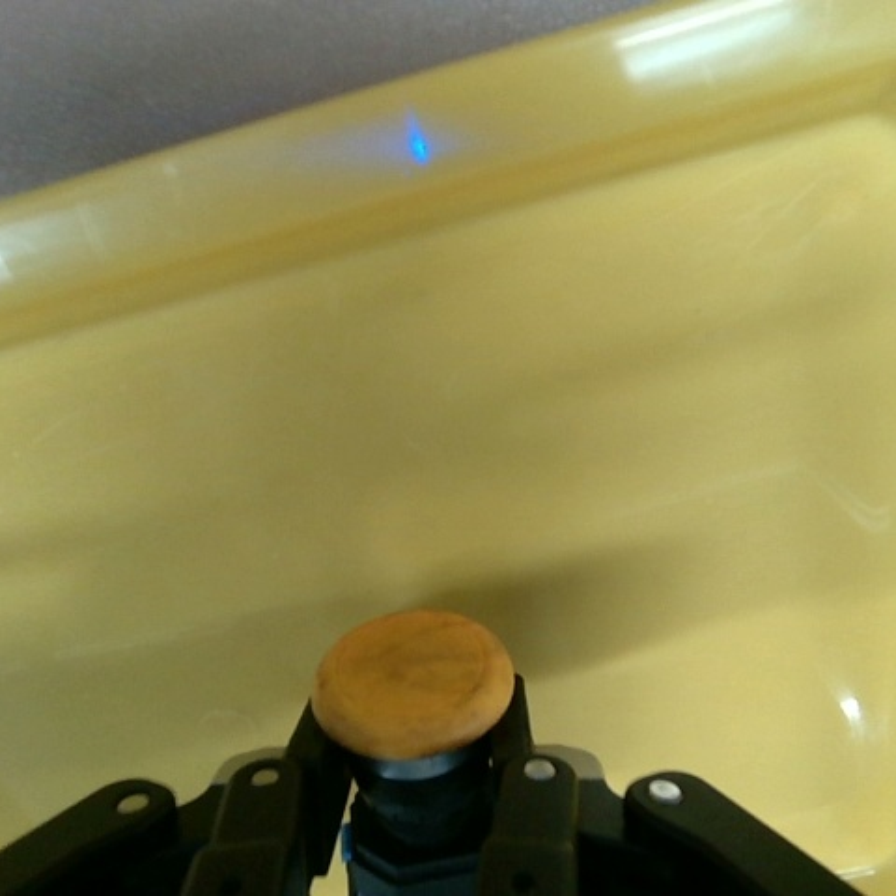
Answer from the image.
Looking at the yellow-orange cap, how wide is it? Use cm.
3.8 cm.
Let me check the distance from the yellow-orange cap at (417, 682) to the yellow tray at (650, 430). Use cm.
6.9 cm.
